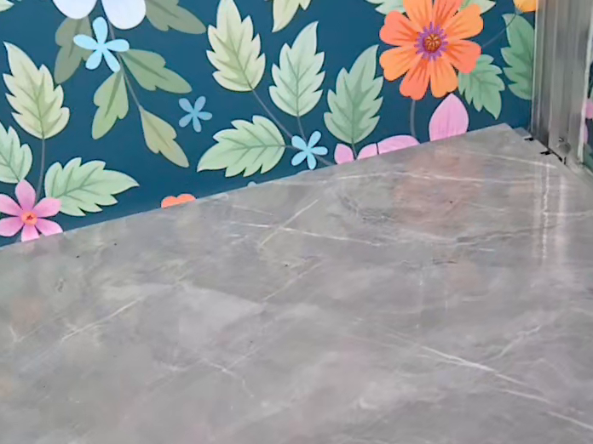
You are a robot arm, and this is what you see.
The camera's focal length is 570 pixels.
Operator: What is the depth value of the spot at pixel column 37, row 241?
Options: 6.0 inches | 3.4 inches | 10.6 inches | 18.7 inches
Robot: 18.7 inches
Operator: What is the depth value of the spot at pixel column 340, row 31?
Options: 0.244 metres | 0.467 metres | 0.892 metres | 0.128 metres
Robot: 0.467 metres
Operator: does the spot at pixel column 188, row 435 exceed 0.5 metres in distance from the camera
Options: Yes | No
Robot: No
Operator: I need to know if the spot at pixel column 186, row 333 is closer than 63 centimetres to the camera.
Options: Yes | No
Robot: Yes
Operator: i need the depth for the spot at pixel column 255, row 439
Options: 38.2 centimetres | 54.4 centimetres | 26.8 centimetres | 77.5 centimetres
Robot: 26.8 centimetres
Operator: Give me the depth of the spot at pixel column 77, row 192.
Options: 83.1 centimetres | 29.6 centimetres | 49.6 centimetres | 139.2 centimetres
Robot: 49.6 centimetres
